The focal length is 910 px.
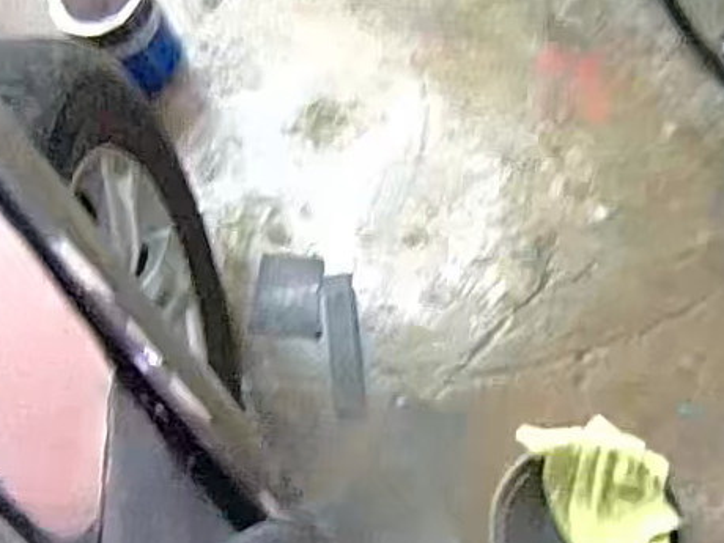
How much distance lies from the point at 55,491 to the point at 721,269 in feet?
3.751

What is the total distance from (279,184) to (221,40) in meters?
0.337

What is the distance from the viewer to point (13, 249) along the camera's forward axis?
541 mm

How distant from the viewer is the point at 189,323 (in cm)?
130.3

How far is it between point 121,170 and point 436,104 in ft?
2.232

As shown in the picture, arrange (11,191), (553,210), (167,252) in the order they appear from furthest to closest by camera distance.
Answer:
(553,210) > (167,252) > (11,191)

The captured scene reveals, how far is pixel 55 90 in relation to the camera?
923 mm

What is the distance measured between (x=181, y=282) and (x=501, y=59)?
71.8cm

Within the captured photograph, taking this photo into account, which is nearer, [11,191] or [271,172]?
[11,191]

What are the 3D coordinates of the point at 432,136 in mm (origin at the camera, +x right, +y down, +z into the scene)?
(114, -232, 1589)

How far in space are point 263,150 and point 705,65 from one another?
2.436ft

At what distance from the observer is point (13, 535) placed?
1.611 feet

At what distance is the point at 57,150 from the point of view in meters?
0.918

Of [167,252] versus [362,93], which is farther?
[362,93]

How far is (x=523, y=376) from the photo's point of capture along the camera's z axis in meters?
1.414

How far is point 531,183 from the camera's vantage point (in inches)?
60.29

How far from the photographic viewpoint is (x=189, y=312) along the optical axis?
4.277 feet

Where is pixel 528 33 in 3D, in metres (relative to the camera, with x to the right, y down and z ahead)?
(0.284, -0.416, 1.637)

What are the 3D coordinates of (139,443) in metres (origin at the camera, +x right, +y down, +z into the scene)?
(-0.147, 0.112, 0.584)

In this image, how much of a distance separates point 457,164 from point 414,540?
129.5cm

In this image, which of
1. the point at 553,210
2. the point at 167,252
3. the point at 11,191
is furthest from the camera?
the point at 553,210

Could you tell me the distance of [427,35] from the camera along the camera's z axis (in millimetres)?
1674
